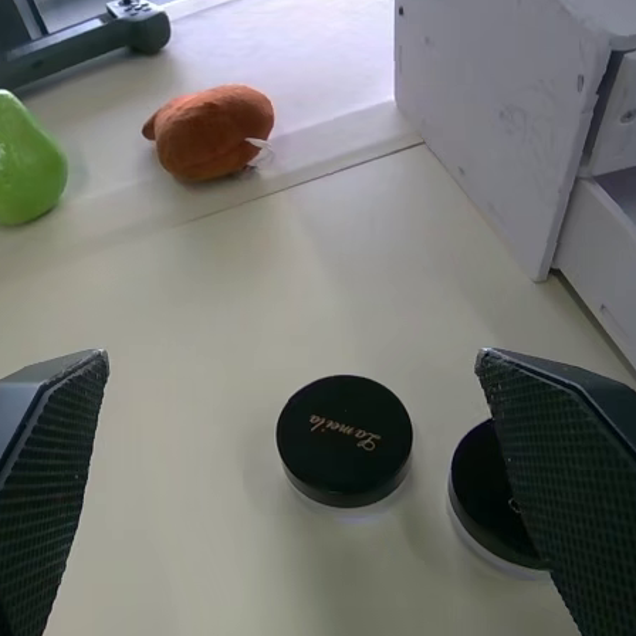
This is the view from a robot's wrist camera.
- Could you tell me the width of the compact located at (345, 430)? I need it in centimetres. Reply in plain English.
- The compact located at (345, 430) measures 5.1cm across.
